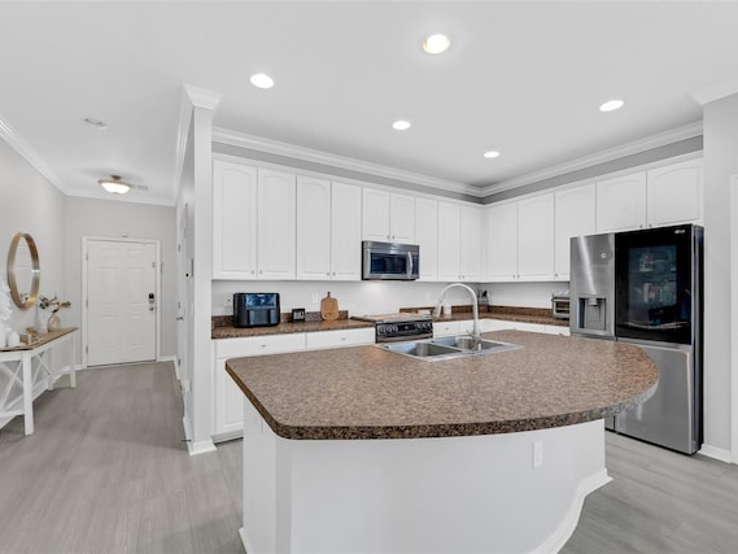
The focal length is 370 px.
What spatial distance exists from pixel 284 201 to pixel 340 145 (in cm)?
80

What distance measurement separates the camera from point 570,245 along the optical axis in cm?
372

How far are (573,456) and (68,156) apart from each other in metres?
5.44

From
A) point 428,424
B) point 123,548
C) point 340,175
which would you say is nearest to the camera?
point 428,424

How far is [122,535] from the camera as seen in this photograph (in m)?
1.92

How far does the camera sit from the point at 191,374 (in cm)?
306

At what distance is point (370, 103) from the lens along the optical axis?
287cm

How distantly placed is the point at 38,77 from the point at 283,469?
313cm

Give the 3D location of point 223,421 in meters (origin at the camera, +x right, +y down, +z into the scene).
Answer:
(-1.15, 1.15, 2.99)

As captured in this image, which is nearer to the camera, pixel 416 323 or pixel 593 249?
pixel 593 249

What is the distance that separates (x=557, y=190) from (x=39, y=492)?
16.7 feet

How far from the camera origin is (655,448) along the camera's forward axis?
2.80 m

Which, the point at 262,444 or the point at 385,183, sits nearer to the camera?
the point at 262,444

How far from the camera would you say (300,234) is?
3699 millimetres

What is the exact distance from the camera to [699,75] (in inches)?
95.4

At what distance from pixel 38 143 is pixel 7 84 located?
1362 mm

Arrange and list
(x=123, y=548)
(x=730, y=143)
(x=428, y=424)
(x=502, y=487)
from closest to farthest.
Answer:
(x=428, y=424)
(x=502, y=487)
(x=123, y=548)
(x=730, y=143)

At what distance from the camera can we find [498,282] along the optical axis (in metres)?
5.00

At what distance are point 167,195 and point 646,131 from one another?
633cm

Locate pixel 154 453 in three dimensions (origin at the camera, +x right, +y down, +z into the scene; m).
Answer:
(-1.61, 1.33, 2.84)

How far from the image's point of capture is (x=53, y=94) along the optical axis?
2.83m

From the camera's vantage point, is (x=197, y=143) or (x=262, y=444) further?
(x=197, y=143)

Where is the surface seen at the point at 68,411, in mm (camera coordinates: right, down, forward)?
(-2996, 1347, 3792)
